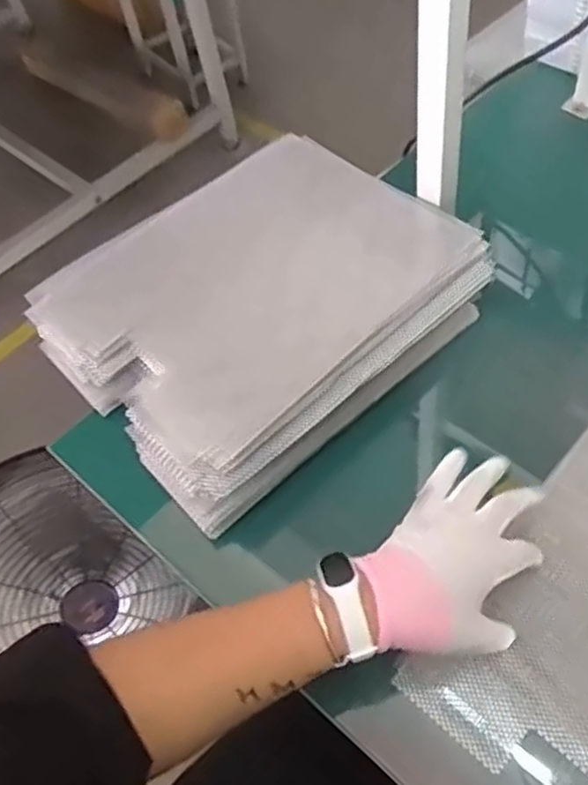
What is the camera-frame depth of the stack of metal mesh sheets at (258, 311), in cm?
68.4
